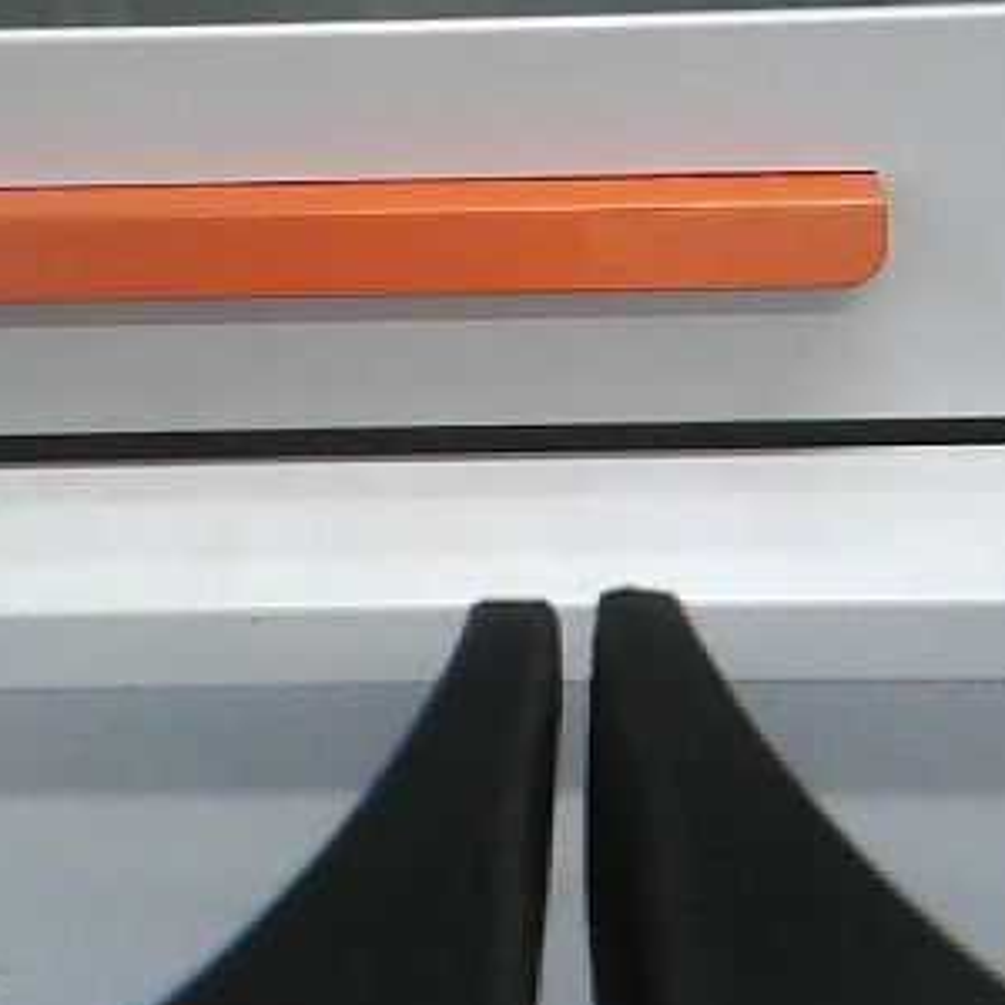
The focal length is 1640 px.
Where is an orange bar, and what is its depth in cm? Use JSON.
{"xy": [651, 232], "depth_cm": 38.9}
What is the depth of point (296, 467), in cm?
42.0
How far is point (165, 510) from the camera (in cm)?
40.1
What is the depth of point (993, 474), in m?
0.411
